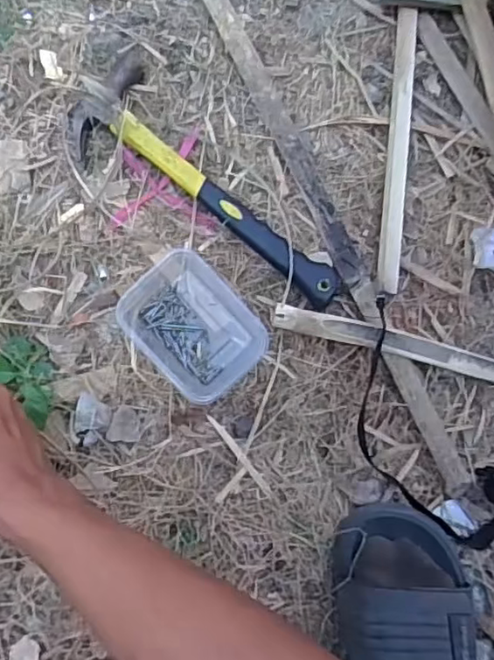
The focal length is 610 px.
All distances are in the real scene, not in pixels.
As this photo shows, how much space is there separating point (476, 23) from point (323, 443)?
38.8 centimetres

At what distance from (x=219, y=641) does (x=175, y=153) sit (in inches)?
14.52

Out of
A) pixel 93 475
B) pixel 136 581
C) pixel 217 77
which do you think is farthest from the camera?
pixel 217 77

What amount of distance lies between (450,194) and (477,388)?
0.174 meters

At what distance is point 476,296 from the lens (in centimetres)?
55.6

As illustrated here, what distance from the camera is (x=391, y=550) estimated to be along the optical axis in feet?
1.638

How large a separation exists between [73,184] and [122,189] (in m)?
0.042

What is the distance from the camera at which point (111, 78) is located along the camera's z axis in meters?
0.510

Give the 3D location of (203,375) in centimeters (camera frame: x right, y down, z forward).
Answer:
(-3.6, 3.8, 50.3)

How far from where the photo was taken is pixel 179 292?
0.506m

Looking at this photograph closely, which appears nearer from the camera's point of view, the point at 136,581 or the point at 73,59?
the point at 136,581

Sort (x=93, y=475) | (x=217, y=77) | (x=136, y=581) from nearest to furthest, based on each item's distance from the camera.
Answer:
(x=136, y=581) → (x=93, y=475) → (x=217, y=77)

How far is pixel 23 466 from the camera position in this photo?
38.1 centimetres

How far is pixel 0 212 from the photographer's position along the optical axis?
485mm

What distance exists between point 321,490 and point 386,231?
227 millimetres

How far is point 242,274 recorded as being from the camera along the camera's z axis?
1.702 feet

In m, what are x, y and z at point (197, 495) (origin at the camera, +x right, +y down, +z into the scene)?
(-0.041, 0.134, 0.499)

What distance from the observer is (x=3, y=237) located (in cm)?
48.4

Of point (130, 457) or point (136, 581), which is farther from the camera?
point (130, 457)

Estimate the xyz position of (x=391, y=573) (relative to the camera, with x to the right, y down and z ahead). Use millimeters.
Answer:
(112, 190, 488)

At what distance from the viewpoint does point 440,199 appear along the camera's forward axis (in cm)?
54.8

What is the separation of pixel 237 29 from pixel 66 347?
311mm

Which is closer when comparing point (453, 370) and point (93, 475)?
point (93, 475)
